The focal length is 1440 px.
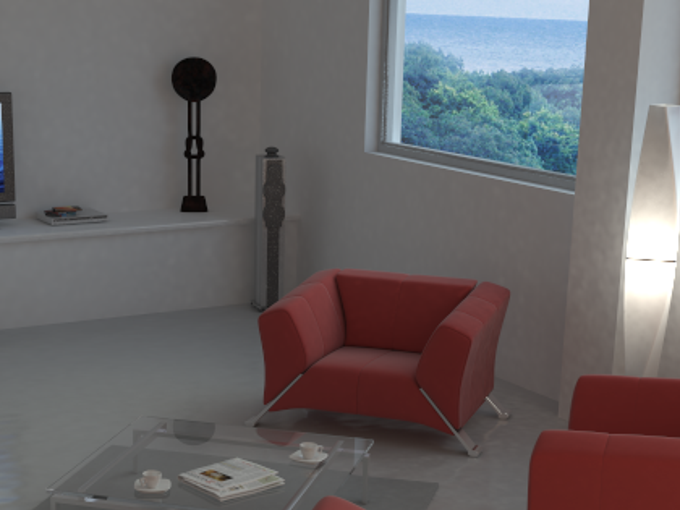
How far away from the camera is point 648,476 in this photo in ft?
17.6

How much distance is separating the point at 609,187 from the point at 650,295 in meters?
0.75

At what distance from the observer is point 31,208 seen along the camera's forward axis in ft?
33.9

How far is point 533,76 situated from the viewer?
8610mm

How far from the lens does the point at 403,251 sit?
380 inches

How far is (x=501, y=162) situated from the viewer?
8914 millimetres

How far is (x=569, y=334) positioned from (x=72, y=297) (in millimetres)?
3718

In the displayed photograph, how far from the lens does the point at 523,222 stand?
28.1ft

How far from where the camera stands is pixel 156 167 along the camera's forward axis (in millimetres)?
10815

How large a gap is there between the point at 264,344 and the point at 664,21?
8.46 ft

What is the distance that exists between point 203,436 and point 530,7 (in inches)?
136

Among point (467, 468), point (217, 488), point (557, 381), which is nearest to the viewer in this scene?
point (217, 488)

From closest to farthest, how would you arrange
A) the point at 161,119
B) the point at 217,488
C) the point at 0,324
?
the point at 217,488 < the point at 0,324 < the point at 161,119

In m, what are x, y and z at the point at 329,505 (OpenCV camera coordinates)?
(-0.03, 0.82, 4.66)

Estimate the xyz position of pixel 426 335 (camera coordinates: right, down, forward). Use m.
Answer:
(0.47, 0.45, 7.95)

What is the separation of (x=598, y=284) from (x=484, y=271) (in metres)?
1.26

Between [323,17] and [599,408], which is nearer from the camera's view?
[599,408]

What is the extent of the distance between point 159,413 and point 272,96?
12.3ft

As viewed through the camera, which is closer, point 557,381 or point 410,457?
point 410,457

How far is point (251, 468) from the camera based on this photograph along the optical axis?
20.0 ft

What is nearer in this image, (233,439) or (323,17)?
(233,439)

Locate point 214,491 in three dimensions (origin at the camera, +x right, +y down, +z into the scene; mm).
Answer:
(-513, 967, 5812)

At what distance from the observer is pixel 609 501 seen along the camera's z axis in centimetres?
543
